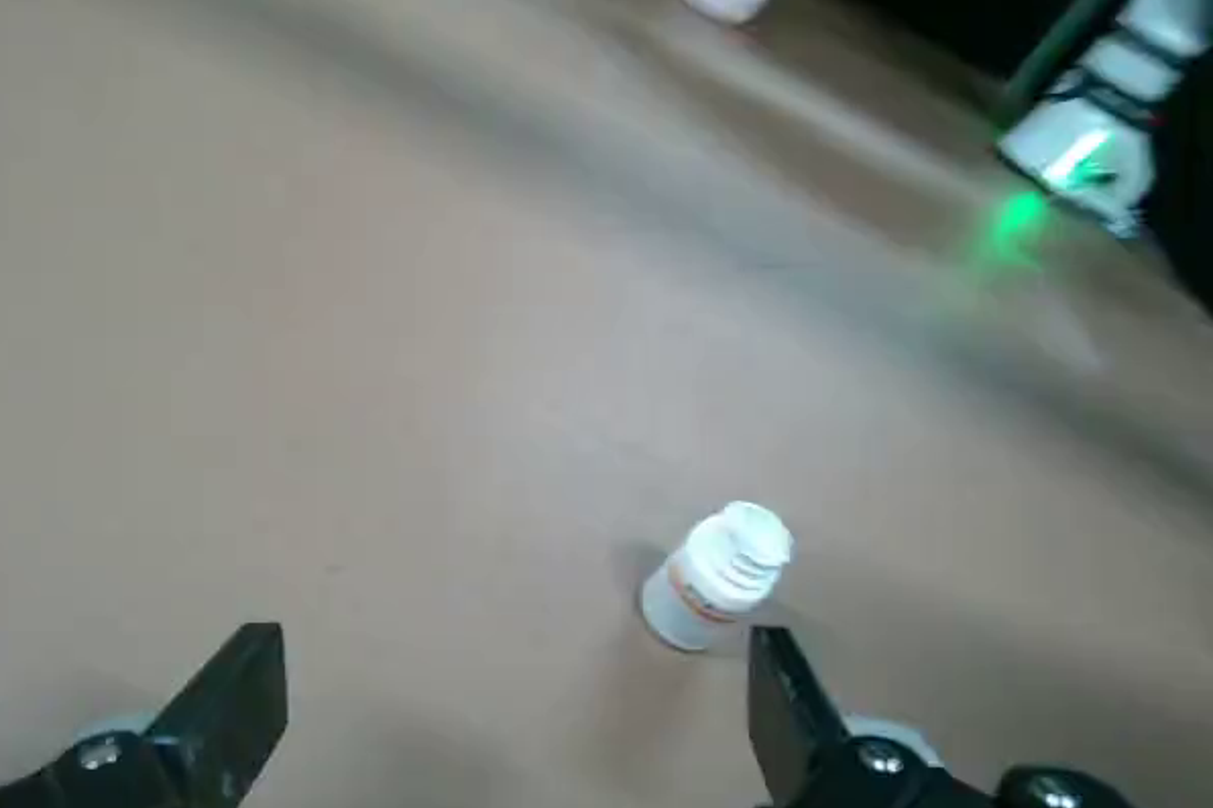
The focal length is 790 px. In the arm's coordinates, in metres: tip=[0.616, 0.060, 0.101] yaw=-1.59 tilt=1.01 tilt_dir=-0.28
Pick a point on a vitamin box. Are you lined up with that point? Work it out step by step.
Vitamin box: pixel (719, 576)
Where the gripper would land if lowered straight down: (403, 805)
Error right in the picture ≈ 0.088 m
Error up in the picture ≈ 0.074 m
Picture right, in the arm's axes = (cos(yaw), sin(yaw)) = (cos(-1.59), sin(-1.59)) = (-0.019, -1.000)
Picture up, in the arm's axes = (-sin(yaw), cos(yaw)) = (1.000, -0.019)
Move = error right * picture right + error up * picture up = 0.088 * (-0.019, -1.000) + 0.074 * (1.000, -0.019) = (0.072, -0.089) m
New position = tip + move = (0.616, 0.060) + (0.072, -0.089) = (0.688, -0.029) m
Distance to move = sqrt(0.072^2 + (-0.089)^2) = 0.114 m
Lined up (within 0.02 m)? 0.114 >= 0.02, so no
